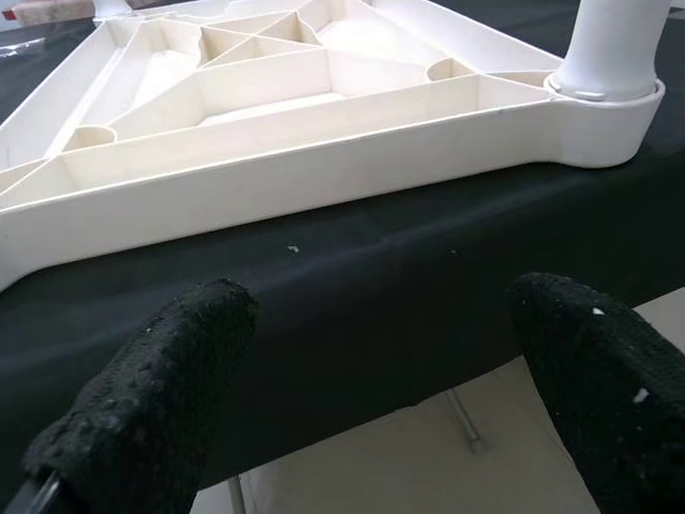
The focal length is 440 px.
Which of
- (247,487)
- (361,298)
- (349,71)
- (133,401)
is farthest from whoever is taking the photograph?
(247,487)

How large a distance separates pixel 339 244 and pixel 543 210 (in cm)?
10.2

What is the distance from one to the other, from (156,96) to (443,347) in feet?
0.77

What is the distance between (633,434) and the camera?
2.45 inches

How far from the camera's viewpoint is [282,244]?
21.6 centimetres

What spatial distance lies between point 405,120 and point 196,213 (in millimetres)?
127

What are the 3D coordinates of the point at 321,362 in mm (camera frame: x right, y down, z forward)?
(-13, 48, 215)

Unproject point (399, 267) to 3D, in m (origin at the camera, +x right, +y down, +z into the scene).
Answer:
(0.024, 0.002, 0.208)

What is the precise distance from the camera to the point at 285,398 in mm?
218

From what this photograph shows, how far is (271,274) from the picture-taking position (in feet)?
0.66

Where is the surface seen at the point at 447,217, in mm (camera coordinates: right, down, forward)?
(48, -22, 216)

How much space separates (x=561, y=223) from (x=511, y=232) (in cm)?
2.9

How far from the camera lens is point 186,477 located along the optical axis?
0.07 meters

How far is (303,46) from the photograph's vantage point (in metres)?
0.36

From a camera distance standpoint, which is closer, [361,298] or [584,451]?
[584,451]

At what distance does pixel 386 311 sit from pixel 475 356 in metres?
0.07

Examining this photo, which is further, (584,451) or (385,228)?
(385,228)

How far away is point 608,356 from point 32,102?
0.33 metres

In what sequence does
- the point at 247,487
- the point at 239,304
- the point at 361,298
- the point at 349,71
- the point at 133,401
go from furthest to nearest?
the point at 247,487 → the point at 349,71 → the point at 361,298 → the point at 239,304 → the point at 133,401

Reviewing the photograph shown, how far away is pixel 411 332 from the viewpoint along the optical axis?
0.737 feet

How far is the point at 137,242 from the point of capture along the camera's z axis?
225mm

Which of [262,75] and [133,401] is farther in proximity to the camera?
[262,75]

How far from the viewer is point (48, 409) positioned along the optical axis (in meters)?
0.18
